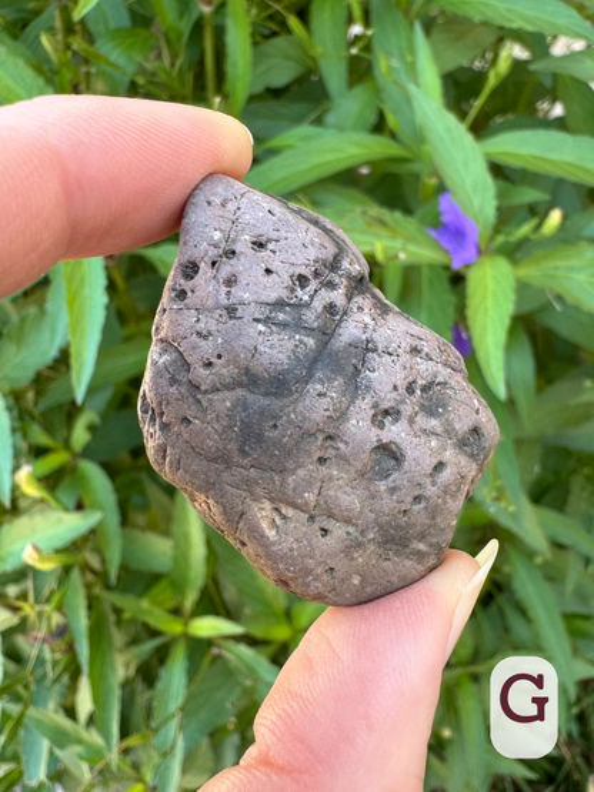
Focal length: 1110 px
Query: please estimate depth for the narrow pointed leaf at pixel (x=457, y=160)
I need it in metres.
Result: Roughly 0.339 metres.
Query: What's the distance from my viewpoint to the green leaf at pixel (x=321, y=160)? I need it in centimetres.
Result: Approximately 36.0 centimetres.
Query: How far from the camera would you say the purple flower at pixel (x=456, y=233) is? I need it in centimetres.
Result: Close to 36.5 centimetres.
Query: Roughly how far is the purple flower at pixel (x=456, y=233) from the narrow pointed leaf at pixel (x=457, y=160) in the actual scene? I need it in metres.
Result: It comes to 0.032 metres.
